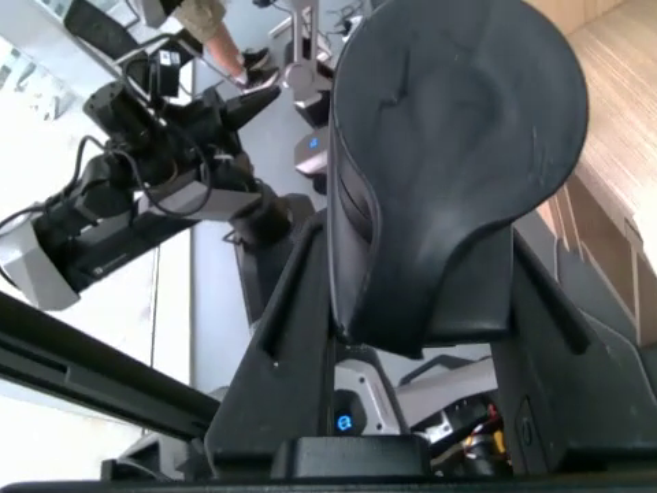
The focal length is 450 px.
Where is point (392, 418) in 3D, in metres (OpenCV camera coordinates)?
(0.072, 0.195, 0.504)

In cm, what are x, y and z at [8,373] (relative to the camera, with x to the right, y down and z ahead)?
(-20.3, 8.1, 29.9)

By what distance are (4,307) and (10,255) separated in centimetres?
38.2

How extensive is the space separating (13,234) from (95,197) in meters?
0.120

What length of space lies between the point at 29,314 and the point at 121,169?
31.7 cm

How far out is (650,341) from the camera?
38.07 inches

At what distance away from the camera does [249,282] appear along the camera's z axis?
68.4 cm

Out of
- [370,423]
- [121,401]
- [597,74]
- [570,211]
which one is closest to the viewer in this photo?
[121,401]

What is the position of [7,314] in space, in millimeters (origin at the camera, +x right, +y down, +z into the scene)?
(-189, 40, 278)

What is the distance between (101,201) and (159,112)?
0.438 ft

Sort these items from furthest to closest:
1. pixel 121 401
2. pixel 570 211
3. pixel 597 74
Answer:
pixel 570 211 > pixel 597 74 > pixel 121 401

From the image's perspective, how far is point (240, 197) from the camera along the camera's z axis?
2.008ft

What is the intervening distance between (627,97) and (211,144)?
59.9 centimetres

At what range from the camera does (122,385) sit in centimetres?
33.7

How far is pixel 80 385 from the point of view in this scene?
0.318 metres

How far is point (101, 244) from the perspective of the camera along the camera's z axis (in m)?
0.617

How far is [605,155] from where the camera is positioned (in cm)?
60.2

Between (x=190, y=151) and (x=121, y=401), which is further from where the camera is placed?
(x=190, y=151)

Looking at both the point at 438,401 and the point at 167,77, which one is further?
the point at 438,401

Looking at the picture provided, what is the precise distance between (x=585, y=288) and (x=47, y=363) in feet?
4.006

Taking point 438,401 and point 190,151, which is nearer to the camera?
point 190,151

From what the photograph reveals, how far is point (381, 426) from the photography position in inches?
19.79

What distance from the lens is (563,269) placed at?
120.9cm
